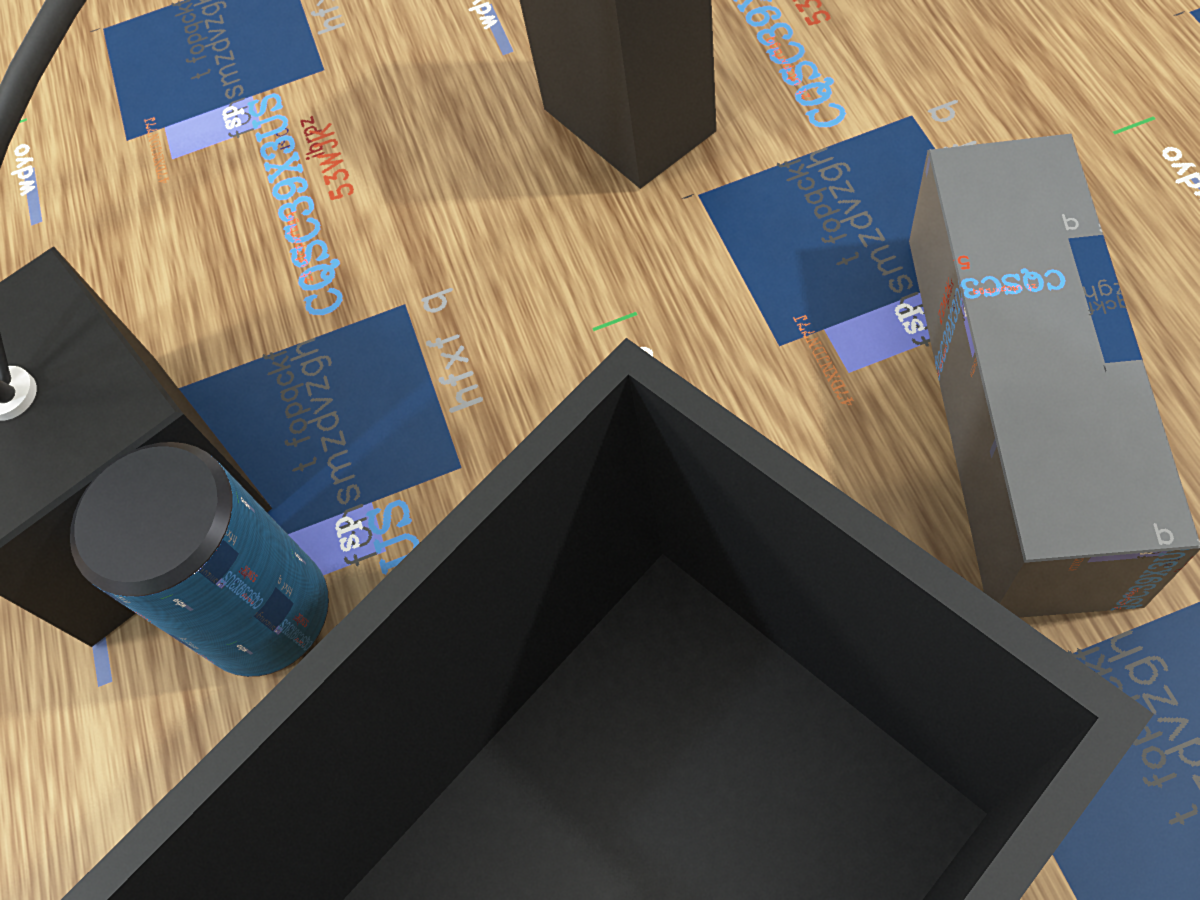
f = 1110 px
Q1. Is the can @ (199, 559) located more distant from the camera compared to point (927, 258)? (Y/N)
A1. N

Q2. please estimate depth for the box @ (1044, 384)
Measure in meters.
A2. 0.468

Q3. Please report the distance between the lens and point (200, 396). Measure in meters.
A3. 0.606

